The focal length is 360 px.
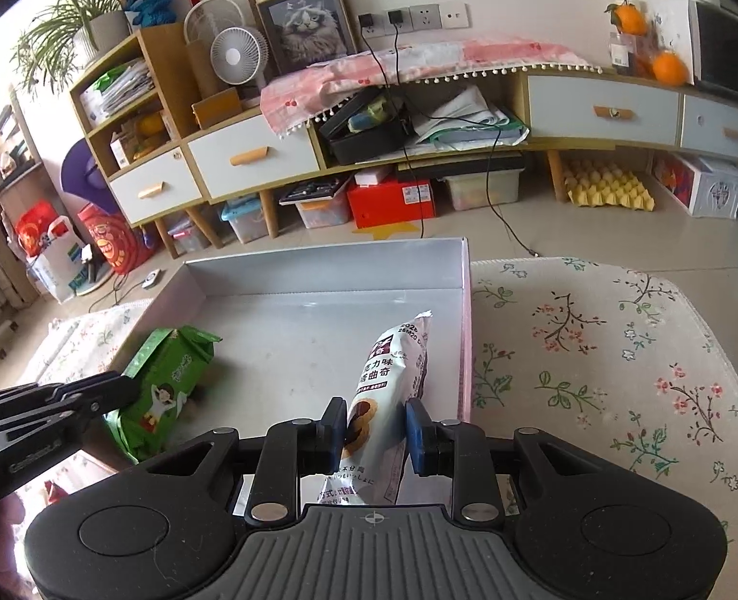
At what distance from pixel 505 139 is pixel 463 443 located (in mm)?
839

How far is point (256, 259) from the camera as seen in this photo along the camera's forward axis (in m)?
0.284

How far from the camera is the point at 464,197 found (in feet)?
3.042

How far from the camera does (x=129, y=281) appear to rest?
1199mm

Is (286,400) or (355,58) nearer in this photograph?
(286,400)

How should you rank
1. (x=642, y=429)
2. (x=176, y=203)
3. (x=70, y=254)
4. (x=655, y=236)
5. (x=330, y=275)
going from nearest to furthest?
(x=642, y=429) < (x=330, y=275) < (x=655, y=236) < (x=176, y=203) < (x=70, y=254)

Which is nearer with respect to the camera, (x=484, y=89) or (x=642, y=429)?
(x=642, y=429)

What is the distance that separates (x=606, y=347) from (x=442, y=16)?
1.056 m

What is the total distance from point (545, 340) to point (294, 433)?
182mm

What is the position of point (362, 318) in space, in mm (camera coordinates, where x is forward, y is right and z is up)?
(258, -4, -13)

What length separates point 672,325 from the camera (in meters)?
0.187

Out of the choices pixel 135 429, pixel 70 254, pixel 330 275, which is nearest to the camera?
pixel 135 429

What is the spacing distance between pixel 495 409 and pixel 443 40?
42.01 inches

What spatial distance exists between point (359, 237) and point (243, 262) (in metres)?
0.706

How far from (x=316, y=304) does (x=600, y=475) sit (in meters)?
0.242

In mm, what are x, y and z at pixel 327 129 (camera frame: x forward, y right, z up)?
(817, -102, 422)

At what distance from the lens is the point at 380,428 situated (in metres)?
0.114

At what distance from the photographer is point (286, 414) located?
0.698 feet

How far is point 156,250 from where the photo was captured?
1303 millimetres

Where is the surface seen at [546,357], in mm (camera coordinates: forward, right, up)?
(201, 109, -34)

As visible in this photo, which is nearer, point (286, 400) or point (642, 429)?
point (642, 429)

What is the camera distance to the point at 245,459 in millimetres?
83

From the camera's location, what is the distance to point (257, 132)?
83.9cm
